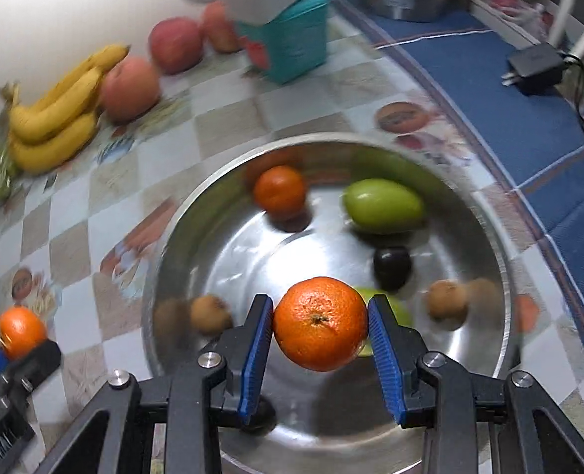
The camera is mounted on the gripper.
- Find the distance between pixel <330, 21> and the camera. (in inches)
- ~13.0 inches
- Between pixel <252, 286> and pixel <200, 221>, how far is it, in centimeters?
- ~5.8 centimeters
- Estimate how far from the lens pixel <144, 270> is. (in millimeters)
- ~224 millimeters
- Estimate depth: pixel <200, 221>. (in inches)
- ~8.2 inches
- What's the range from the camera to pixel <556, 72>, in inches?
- ~7.9 inches
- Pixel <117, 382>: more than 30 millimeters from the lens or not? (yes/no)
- Yes
